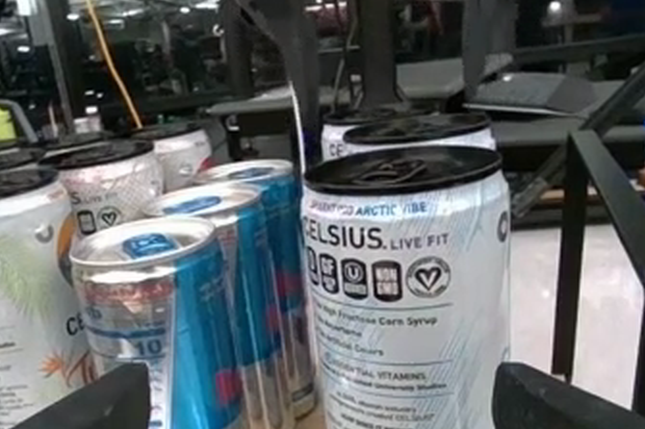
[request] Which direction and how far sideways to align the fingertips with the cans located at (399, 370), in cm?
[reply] right 3
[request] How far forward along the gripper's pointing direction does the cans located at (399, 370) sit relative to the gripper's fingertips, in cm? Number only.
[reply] 5
